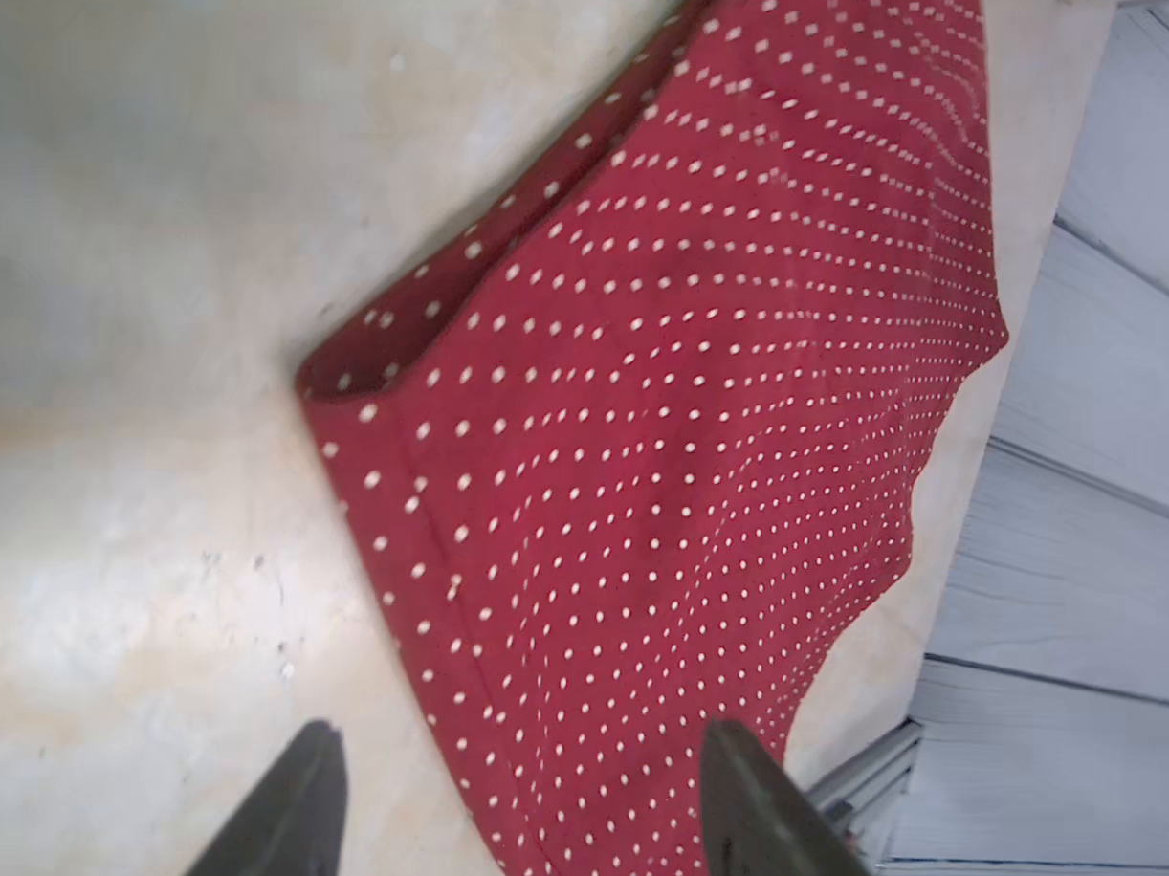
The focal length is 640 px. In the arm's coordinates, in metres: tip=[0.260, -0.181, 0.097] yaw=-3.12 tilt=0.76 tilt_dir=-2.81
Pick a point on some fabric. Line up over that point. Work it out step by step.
Fabric: at (626, 416)
Spot straight below the gripper: (268, 515)
Offset right in the image ≈ 0.120 m
Offset up in the image ≈ -0.003 m
Image right, in the arm's axes = (cos(yaw), sin(yaw)) = (cos(-3.12), sin(-3.12)) = (-1.000, -0.022)
Image up, in the arm's axes = (-sin(yaw), cos(yaw)) = (0.022, -1.000)
Move = offset right * image right + offset up * image up = 0.120 * (-1.000, -0.022) + (-0.003) * (0.022, -1.000) = (-0.120, 0.000) m
New position = tip + move = (0.260, -0.181) + (-0.120, 0.000) = (0.140, -0.181) m
Length of the move = sqrt((-0.120)^2 + 0.000^2) = 0.120 m
Lined up before moving (within 0.02 m)? 0.120 >= 0.02, so no
